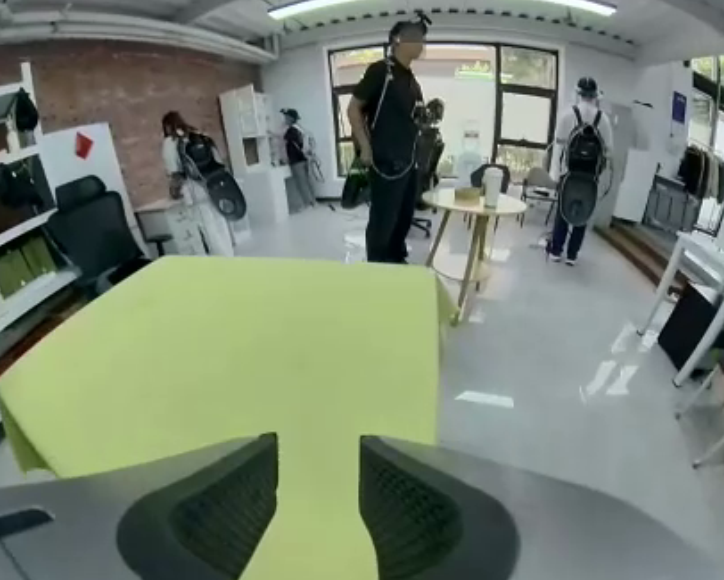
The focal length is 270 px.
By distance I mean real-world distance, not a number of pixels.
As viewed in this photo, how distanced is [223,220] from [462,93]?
5.516 m

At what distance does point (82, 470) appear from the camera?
23.6 cm

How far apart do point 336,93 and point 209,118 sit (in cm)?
303.8

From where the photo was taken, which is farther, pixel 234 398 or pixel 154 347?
pixel 154 347

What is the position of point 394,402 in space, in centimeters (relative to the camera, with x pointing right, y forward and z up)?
(5.4, 40.8, -17.2)

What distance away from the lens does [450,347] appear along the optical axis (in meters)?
2.154

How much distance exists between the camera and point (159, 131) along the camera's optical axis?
3.147 meters

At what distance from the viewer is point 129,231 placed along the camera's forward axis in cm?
192.3

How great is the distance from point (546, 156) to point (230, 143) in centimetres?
670.1

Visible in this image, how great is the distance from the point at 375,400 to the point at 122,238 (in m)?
2.640

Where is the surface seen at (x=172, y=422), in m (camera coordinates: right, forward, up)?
(-0.296, 0.345, -0.211)

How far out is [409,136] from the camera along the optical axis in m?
2.096

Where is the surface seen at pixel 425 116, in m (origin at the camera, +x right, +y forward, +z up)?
(0.544, 2.060, 1.391)

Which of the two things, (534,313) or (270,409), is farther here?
(534,313)

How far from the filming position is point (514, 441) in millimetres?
1417

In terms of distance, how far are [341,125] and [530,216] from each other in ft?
15.282

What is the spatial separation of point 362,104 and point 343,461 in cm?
232.7

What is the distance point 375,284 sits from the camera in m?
0.729

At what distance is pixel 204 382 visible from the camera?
424mm

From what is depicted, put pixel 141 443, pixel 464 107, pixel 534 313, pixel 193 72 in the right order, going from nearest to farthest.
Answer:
pixel 141 443
pixel 534 313
pixel 193 72
pixel 464 107

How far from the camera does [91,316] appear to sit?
1.936 feet

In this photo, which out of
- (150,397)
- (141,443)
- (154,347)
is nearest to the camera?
(141,443)
